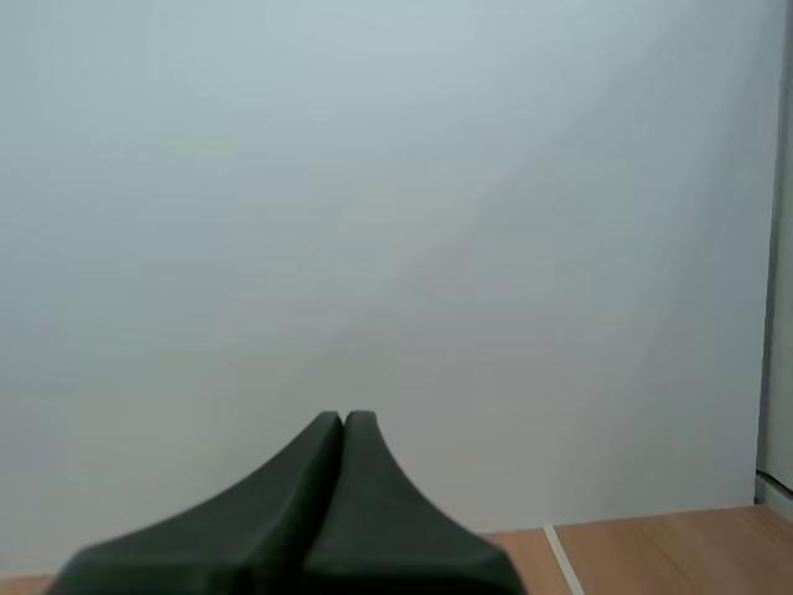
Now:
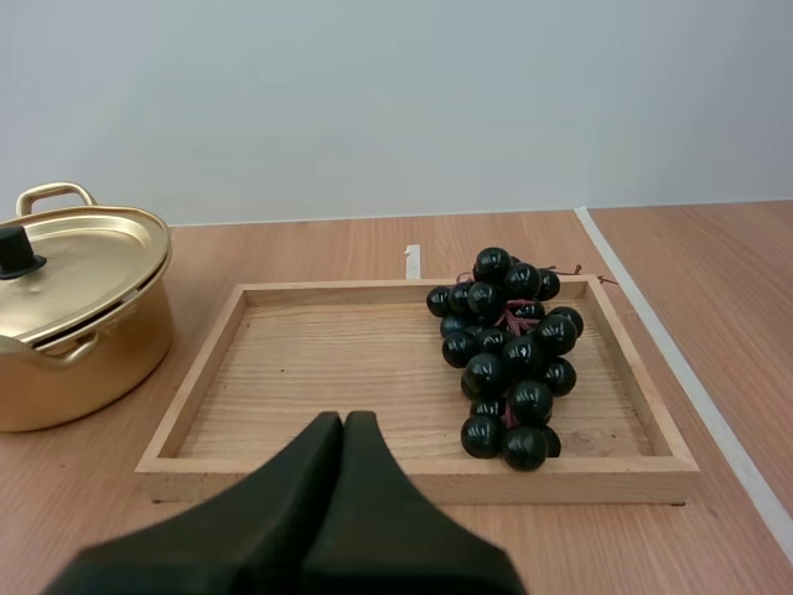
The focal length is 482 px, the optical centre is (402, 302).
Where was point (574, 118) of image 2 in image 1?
[529, 463]
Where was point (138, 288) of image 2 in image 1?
out of view
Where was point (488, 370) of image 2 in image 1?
out of view
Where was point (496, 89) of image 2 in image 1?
[470, 450]
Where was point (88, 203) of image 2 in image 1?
hidden
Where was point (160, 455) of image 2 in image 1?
out of view
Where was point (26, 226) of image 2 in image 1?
out of view
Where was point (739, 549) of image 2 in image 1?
out of view
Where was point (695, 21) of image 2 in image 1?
[598, 403]
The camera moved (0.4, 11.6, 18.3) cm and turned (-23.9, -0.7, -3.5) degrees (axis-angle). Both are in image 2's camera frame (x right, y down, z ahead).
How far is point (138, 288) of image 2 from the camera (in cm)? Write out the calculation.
Same point in image 1: out of view, so can't triangulate
Depth: about 27.3 cm
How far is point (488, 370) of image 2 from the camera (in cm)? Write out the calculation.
Same point in image 1: out of view, so can't triangulate
Depth: about 23.8 cm
